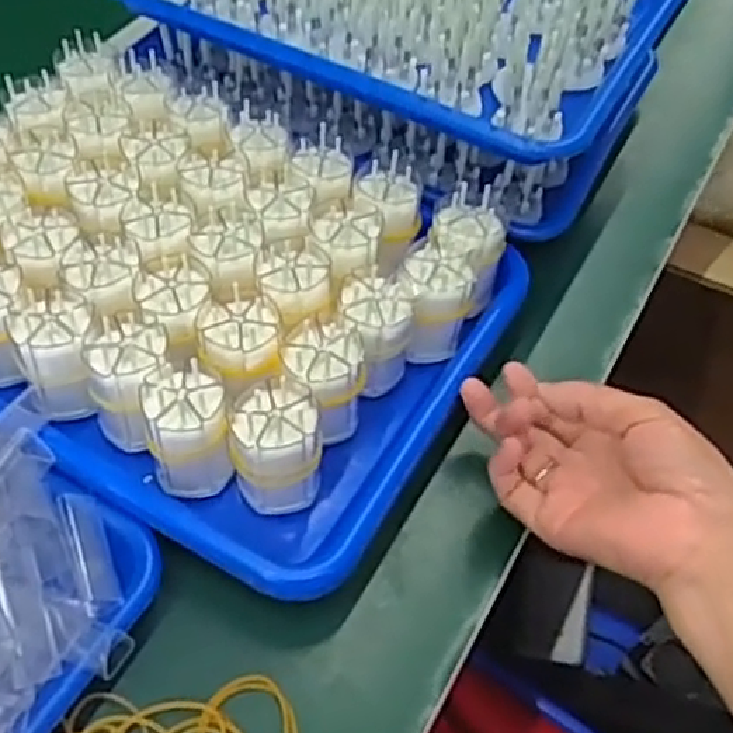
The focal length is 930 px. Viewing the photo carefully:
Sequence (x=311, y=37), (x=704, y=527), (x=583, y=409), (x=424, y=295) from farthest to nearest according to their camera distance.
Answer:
(x=311, y=37) → (x=424, y=295) → (x=583, y=409) → (x=704, y=527)

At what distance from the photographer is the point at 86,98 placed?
0.534 m

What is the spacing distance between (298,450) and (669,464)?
0.160 metres

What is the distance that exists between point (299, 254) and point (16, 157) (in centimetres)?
17.2

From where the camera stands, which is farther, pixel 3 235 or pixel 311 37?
pixel 311 37

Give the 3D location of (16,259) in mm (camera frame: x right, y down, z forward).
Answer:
(-174, -54, 460)

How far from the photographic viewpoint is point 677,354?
1019mm

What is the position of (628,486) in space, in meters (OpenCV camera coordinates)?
(0.116, 0.053, 0.415)

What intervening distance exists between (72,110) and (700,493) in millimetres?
392

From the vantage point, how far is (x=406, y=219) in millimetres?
509

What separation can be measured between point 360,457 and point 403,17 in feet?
0.856

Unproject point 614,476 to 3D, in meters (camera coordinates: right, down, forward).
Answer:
(0.112, 0.049, 0.424)

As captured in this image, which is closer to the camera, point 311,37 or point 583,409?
point 583,409

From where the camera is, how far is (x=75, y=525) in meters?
0.412

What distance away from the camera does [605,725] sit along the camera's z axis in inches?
25.83

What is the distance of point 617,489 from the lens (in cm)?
41.8

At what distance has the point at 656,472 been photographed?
39.8 cm

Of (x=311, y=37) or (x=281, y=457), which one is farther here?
(x=311, y=37)

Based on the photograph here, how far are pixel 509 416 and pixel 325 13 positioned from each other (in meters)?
0.278

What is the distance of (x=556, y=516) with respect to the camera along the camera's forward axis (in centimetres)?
42.5

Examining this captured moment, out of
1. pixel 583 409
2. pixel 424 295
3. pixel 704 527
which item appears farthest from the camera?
pixel 424 295

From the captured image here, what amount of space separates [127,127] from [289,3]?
0.420 ft

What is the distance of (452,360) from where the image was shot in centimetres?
48.8
